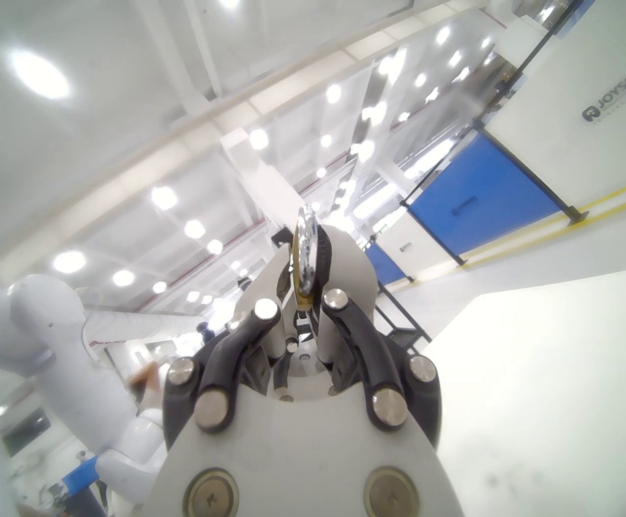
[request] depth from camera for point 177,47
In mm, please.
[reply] 2009 mm.
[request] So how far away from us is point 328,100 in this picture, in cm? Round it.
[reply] Its depth is about 356 cm.
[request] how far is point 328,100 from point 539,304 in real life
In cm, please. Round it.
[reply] Approximately 394 cm.
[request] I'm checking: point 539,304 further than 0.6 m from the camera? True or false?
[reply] false
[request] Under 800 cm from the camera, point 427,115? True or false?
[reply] true
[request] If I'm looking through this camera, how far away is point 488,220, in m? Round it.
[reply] 2.30 m, roughly.
